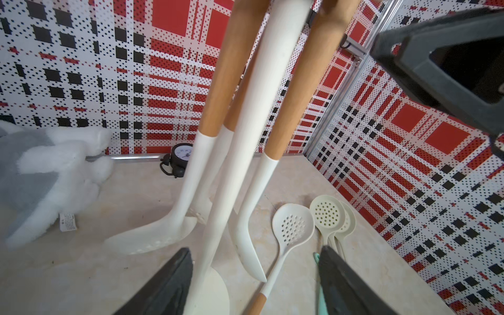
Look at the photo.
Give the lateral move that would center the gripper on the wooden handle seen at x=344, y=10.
5.2 centimeters to the right

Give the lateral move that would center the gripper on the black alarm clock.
21.0 centimeters to the left

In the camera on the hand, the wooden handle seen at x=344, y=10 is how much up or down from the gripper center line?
11.2 centimeters up

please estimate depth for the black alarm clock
48.3 centimeters

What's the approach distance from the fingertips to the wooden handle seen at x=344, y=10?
6.5 centimeters

